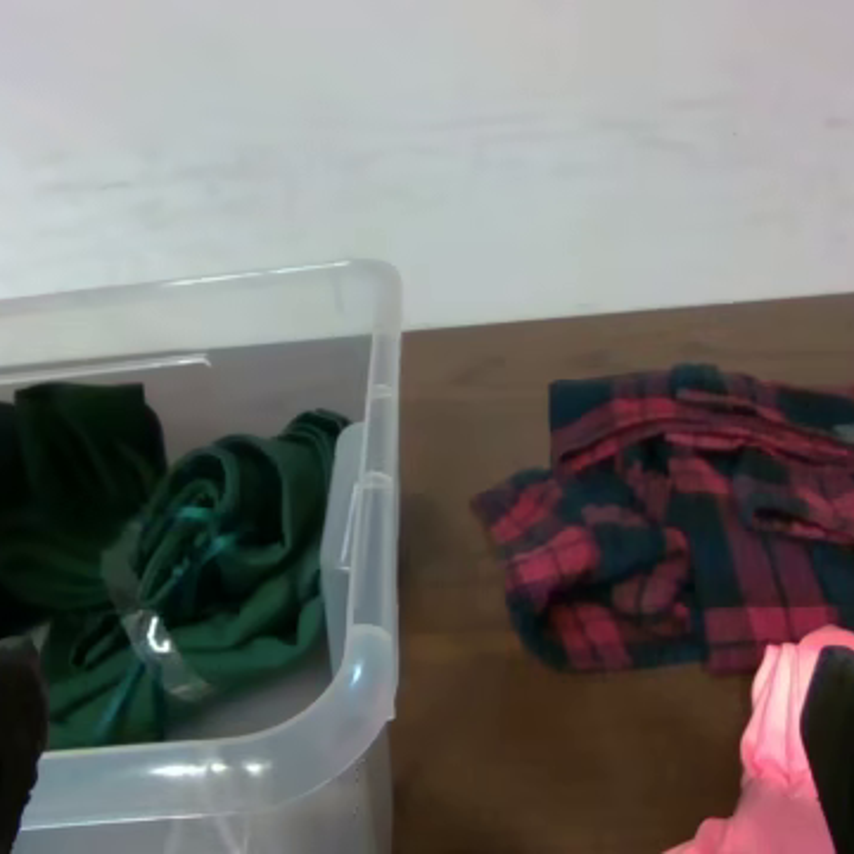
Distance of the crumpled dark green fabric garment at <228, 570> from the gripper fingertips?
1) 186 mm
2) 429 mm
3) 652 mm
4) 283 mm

1

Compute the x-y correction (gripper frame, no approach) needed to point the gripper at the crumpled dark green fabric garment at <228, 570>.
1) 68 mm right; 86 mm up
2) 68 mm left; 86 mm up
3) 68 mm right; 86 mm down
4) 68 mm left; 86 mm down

4

